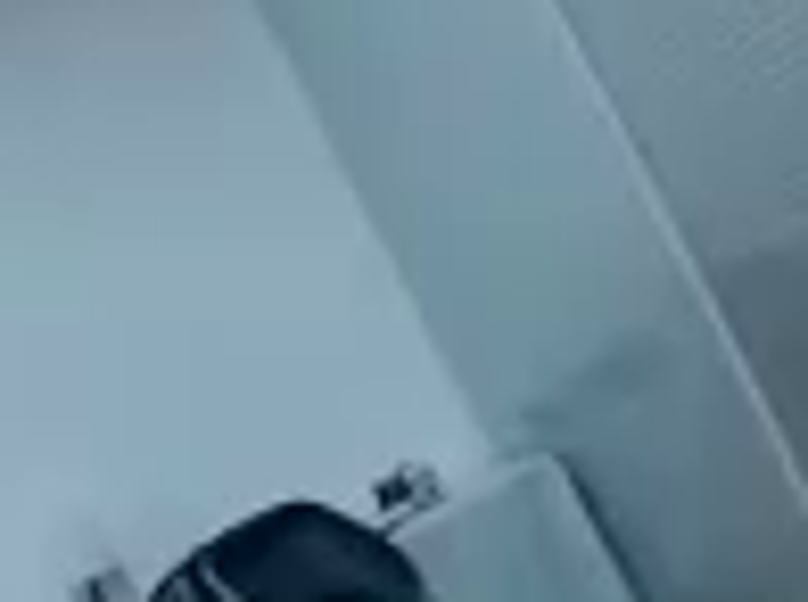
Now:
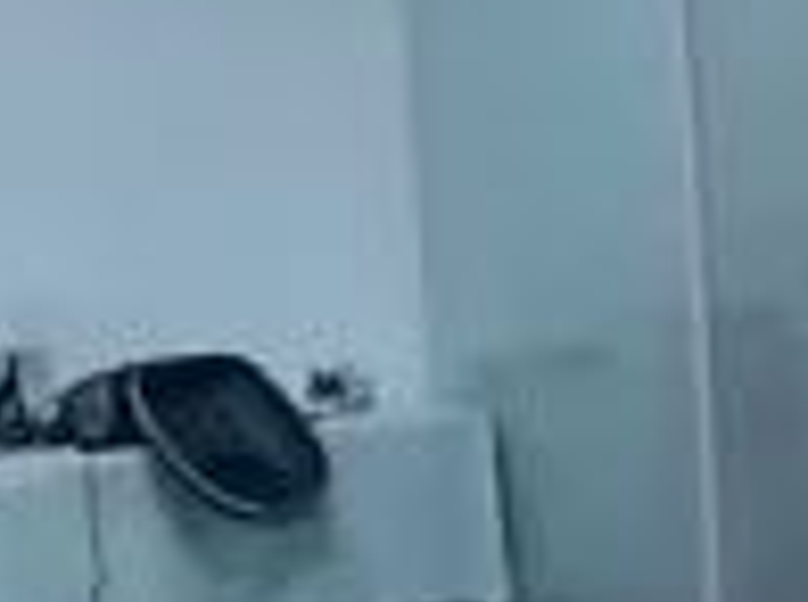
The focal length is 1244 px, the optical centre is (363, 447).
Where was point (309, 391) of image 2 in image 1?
[377, 506]
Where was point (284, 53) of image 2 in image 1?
[227, 201]
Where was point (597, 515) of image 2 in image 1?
[698, 510]
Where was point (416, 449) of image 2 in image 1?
[498, 518]
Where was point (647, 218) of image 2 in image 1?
[612, 215]
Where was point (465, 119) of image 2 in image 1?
[415, 192]
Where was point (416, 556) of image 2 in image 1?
out of view
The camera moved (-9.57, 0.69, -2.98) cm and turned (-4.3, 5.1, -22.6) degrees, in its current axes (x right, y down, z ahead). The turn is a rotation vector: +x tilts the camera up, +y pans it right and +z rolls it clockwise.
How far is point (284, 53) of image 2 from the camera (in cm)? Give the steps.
Match in image 1: (227, 201)
Lens distortion: too large to triangulate
Depth ~ 287.5 cm
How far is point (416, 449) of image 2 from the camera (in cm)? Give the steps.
Match in image 1: (498, 518)
Lens distortion: small
Corrected for the turn = (498, 518) rotated by (4.3, -5.1, 22.6) degrees = (370, 451)
Parallax in x = 370 - 416 = -46 px
Pixels from centre = 370 - 363 = 7 px
Depth = (focal length * move right - pixels from centre * move ahead) / parallax = (1244 * (-9.57) - 7 * (-2.98)) / (-46) = (-11905.08 - (-20.86)) / (-46) = -11884.22 / (-46) = 258.4 cm
